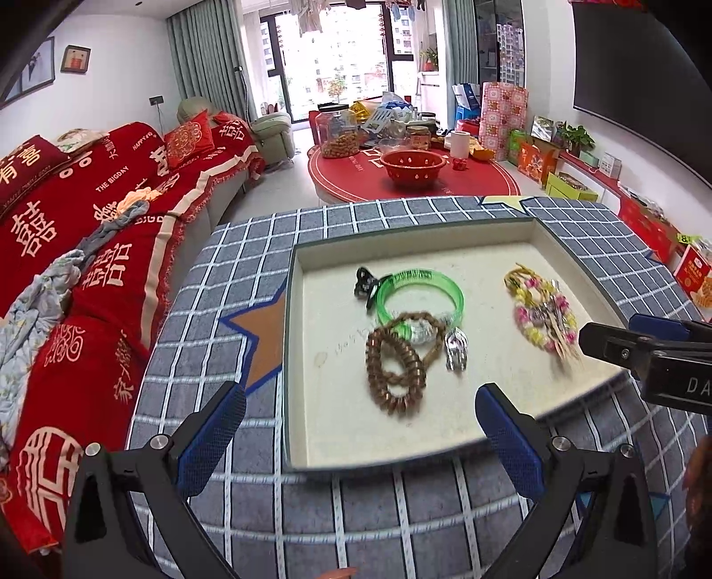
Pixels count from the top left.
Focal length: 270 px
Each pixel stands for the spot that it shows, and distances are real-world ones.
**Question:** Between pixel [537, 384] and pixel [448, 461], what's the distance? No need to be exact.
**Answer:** Around 92 mm

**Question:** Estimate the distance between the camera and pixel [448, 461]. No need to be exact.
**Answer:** Around 151 mm

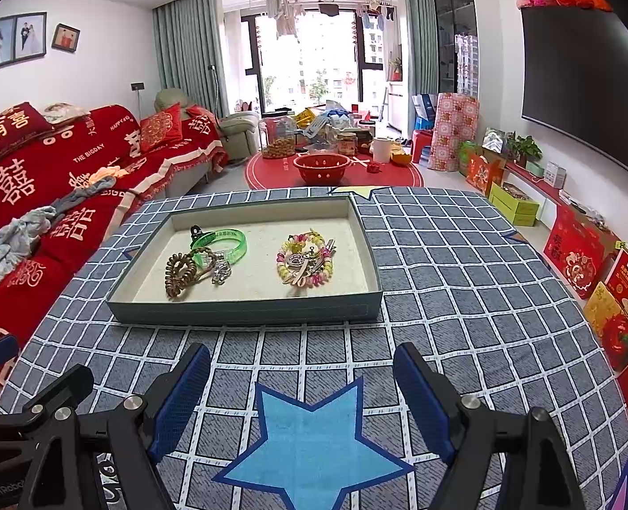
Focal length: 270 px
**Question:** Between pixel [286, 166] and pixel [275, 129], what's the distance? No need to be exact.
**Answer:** Around 437 mm

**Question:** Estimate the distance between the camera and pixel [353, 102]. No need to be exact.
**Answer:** Around 4177 mm

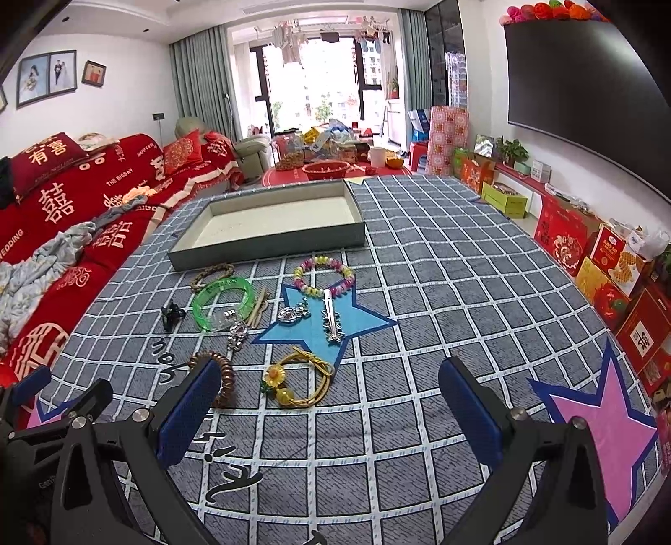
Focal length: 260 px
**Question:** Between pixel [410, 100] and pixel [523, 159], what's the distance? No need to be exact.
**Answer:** Around 1801 mm

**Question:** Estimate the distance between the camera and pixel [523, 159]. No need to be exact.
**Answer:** Around 1633 mm

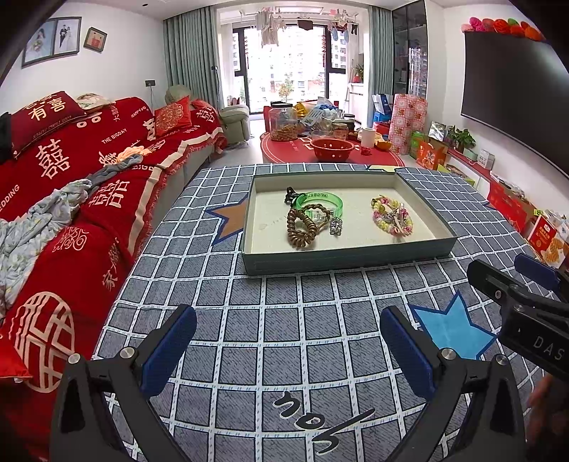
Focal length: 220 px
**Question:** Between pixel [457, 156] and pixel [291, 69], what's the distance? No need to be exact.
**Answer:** Around 3639 mm

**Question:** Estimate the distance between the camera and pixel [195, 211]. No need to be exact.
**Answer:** Around 374 mm

